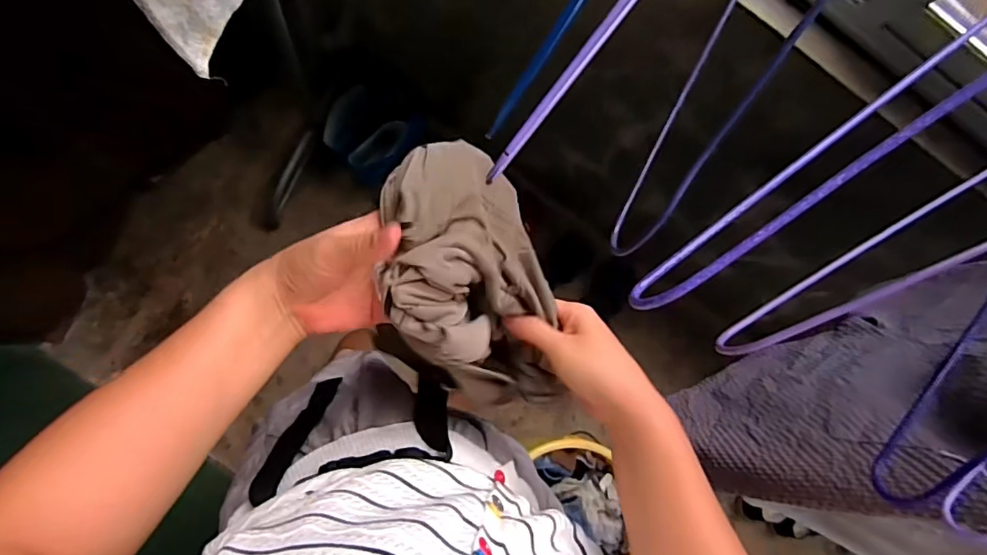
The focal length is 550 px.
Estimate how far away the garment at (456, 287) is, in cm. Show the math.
Edges: (436, 142), (488, 403)
Actual size ≈ 20.2 cm
Size in the image = √((488 - 436)² + (403 - 142)²) = 266 px
Distance = focal length × actual size / size in the image = 550 × 20.2 / 266 = 41.8 cm
